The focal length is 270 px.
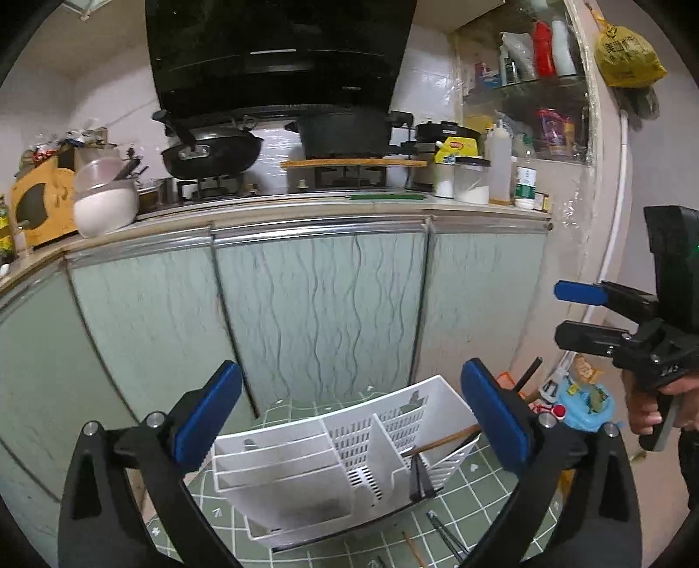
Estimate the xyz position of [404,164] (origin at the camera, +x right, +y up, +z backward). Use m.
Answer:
(0.148, 0.340, -0.660)

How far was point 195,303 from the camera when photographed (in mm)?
513

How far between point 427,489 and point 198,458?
129 mm

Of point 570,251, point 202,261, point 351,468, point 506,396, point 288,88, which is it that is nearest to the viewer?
point 506,396

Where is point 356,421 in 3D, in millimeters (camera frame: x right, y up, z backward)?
(7, -132, -247)

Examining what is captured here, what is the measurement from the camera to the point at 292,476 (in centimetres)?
17.1

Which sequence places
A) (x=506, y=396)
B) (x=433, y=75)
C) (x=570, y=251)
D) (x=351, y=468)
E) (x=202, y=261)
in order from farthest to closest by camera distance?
(x=433, y=75), (x=570, y=251), (x=202, y=261), (x=351, y=468), (x=506, y=396)

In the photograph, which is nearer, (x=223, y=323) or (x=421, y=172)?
(x=223, y=323)

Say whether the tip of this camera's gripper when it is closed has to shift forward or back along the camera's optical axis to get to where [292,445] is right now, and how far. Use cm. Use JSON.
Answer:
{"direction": "forward", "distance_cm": 6.3}

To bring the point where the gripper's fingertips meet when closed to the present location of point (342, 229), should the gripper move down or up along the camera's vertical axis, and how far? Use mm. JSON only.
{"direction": "up", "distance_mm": 154}

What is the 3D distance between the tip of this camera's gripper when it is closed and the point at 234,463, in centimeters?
14.8

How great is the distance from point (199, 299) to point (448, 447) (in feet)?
1.742

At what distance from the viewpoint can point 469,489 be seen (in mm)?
286

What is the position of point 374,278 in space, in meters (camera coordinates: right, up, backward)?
(0.053, 0.024, -0.582)

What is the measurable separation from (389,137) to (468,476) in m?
0.859

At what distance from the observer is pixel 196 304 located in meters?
0.515

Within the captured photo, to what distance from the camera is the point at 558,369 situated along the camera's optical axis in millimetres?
626

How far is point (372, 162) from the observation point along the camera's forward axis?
0.647 meters

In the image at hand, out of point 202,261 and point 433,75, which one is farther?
point 433,75

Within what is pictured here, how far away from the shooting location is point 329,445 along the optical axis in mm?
197

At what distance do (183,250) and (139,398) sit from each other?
522 mm

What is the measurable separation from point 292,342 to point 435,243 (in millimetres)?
394

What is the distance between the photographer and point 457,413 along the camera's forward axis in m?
0.243

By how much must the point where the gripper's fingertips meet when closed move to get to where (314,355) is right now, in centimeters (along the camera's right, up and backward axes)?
(-8.4, -12.2, -50.2)

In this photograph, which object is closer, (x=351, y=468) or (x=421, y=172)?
(x=351, y=468)

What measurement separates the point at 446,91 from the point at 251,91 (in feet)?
2.761

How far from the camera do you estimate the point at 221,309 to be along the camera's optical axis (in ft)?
1.748
